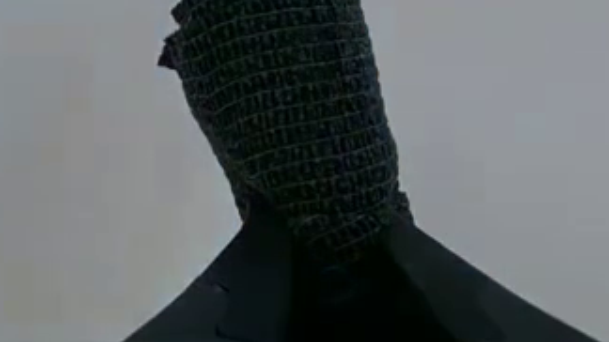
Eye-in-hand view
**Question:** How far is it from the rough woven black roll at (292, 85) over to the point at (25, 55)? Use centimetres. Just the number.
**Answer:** 29.2

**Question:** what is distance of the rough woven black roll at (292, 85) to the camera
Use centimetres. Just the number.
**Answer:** 9.6

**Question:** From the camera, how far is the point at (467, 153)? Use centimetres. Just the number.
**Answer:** 29.0

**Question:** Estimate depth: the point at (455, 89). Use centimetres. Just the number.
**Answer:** 30.1

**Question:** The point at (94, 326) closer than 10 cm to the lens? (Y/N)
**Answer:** N

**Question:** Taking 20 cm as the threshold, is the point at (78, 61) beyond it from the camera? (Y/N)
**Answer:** Y

